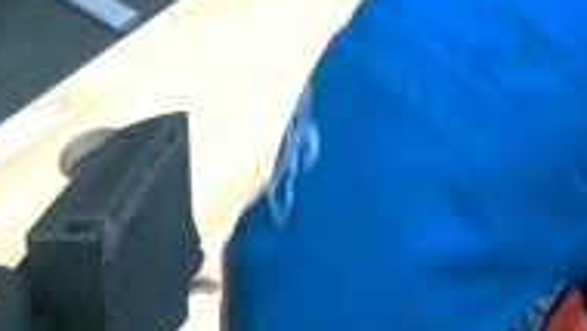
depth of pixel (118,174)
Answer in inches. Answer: 4.0 in
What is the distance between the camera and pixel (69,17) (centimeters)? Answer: 169.0 cm
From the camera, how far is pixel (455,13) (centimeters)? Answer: 5.6 cm
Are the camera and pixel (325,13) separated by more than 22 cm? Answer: Yes
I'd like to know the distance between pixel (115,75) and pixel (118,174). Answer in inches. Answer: 17.0 in
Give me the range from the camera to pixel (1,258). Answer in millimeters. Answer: 406 mm
